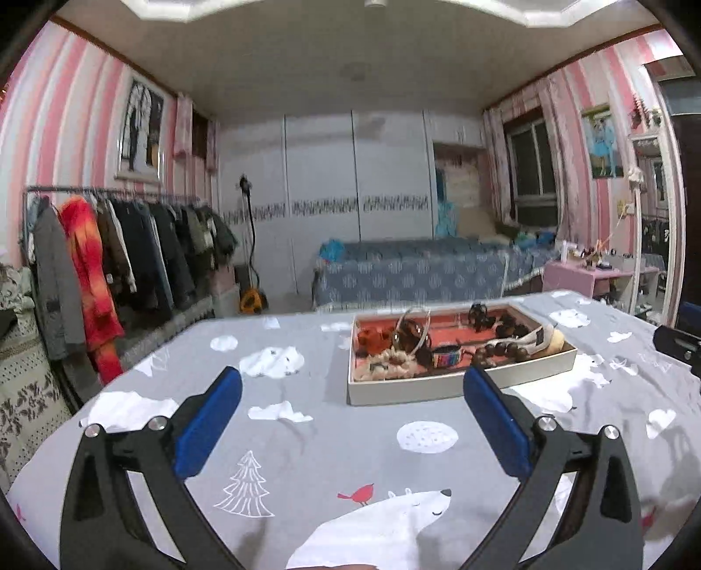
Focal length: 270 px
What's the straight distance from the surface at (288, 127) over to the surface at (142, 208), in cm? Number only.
255.0
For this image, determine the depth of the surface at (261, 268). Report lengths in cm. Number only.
353.4
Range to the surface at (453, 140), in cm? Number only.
325.9
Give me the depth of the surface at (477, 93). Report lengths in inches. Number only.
101.4
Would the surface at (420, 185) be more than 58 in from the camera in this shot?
yes
